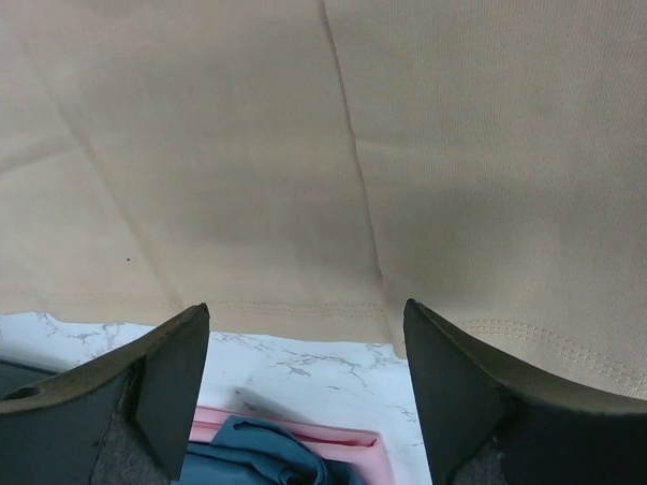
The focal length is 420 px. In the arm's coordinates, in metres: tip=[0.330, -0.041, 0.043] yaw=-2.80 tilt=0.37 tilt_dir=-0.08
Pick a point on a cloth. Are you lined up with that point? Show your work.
Cloth: at (254, 469)
Going straight down, the gripper lands at: (331, 255)
Offset right in the image: about -0.039 m
Offset up in the image: about -0.173 m
Image right, in the arm's axes = (cos(yaw), sin(yaw)) = (cos(-2.80), sin(-2.80)) = (-0.942, -0.335)
Image up, in the arm's axes = (-sin(yaw), cos(yaw)) = (0.335, -0.942)
Move = offset right * image right + offset up * image up = -0.039 * (-0.942, -0.335) + (-0.173) * (0.335, -0.942) = (-0.021, 0.176) m
New position = tip + move = (0.330, -0.041) + (-0.021, 0.176) = (0.309, 0.135) m
Distance to move = sqrt((-0.021)^2 + 0.176^2) = 0.177 m
Lined up (within 0.02 m)? 0.177 >= 0.02, so no
